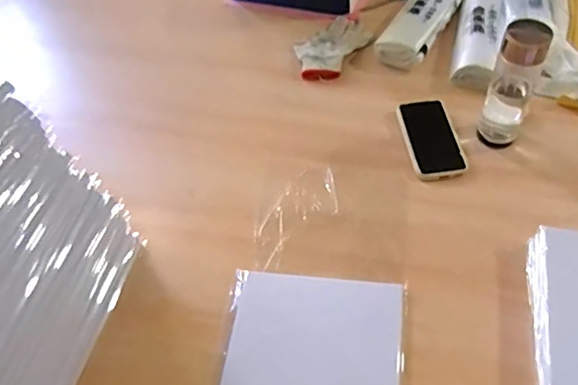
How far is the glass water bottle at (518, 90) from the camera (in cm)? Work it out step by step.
Opposite edges: (534, 20), (491, 147)
True size across the line of sight: about 20.5 cm
Size in pixels = sqrt((534 - 491)^2 + (147 - 20)^2) = 134 px
Focal length: about 490 px
Distance = focal length * true size / size in pixels = 490 * 20.5 / 134 = 75.0 cm
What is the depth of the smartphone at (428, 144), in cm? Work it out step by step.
Opposite edges: (419, 101), (445, 178)
True size across the line of sight: about 13.2 cm
Size in pixels = sqrt((445 - 419)^2 + (178 - 101)^2) = 81 px
Distance = focal length * true size / size in pixels = 490 * 13.2 / 81 = 79.9 cm
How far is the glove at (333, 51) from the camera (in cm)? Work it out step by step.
Opposite edges: (302, 78), (371, 33)
True size across the line of sight: about 15.8 cm
Size in pixels = sqrt((371 - 302)^2 + (78 - 33)^2) = 82 px
Distance = focal length * true size / size in pixels = 490 * 15.8 / 82 = 94.4 cm
